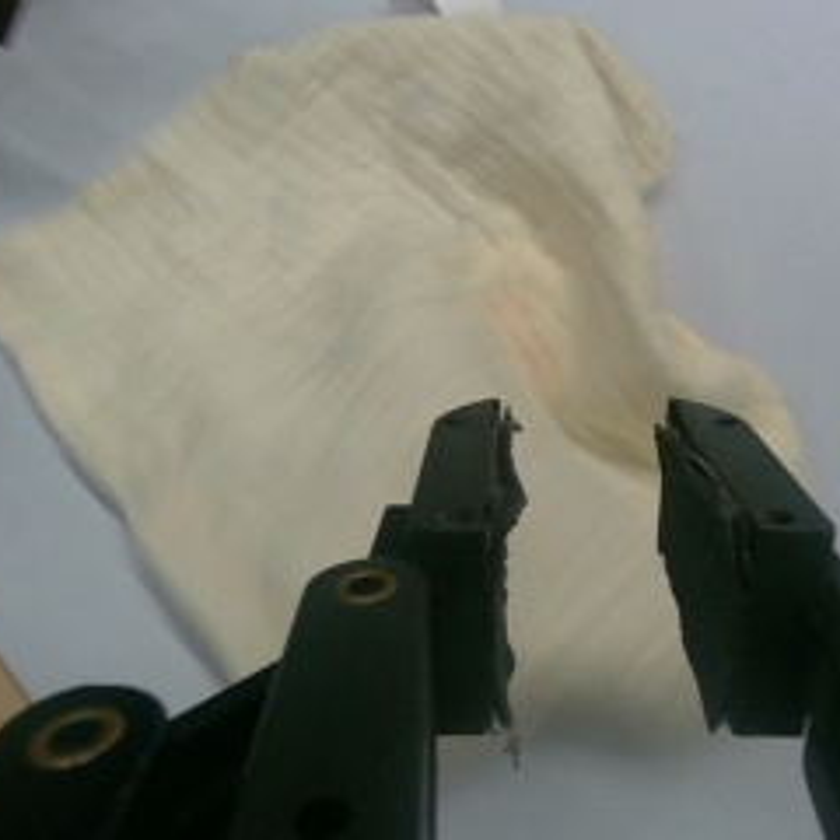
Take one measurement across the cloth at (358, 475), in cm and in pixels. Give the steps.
Real span ≈ 18.8 cm
Opposite edges: (177, 603), (657, 264)
Span in the image = sqrt((657 - 177)^2 + (603 - 264)^2) = 588 px
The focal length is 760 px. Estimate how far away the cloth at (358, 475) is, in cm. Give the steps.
Distance = focal length * real span / span in the image = 760 * 18.8 / 588 = 24.3 cm
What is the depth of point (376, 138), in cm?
30.3
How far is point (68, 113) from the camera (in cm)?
30.8
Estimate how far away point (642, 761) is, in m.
0.190
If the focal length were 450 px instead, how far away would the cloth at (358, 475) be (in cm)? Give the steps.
Distance = focal length * real span / span in the image = 450 * 18.8 / 588 = 14.4 cm
